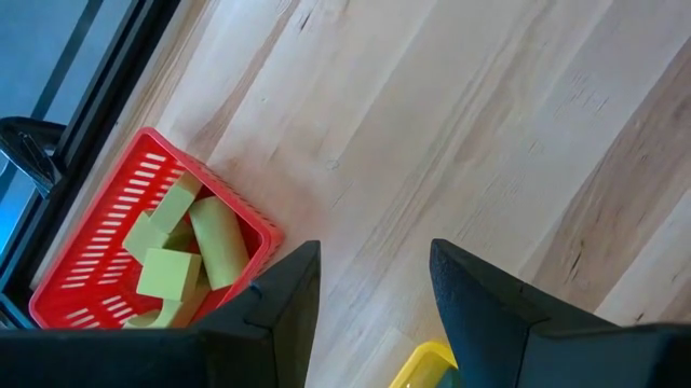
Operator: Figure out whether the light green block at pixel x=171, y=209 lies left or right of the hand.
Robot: Left
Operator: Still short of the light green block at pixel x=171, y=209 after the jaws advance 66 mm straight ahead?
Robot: Yes
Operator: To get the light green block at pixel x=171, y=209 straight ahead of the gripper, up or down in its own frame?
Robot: Down
